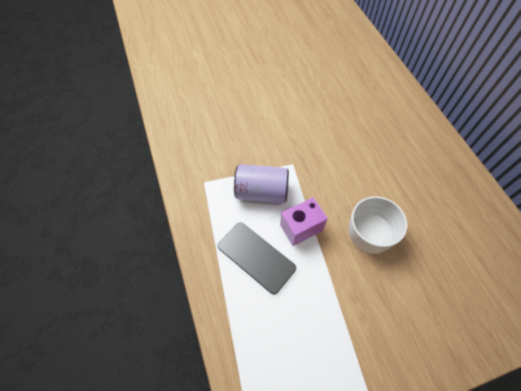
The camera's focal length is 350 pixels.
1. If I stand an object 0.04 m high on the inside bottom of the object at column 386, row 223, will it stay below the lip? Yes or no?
Yes
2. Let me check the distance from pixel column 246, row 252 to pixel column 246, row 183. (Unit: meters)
Approx. 0.14 m
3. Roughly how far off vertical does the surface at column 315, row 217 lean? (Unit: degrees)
Approx. 90 deg
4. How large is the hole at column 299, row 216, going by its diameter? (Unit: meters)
Approx. 0.03 m
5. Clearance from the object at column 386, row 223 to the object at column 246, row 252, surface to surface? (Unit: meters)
Approx. 0.12 m
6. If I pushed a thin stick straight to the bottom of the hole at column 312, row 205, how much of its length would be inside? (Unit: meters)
Approx. 0.02 m
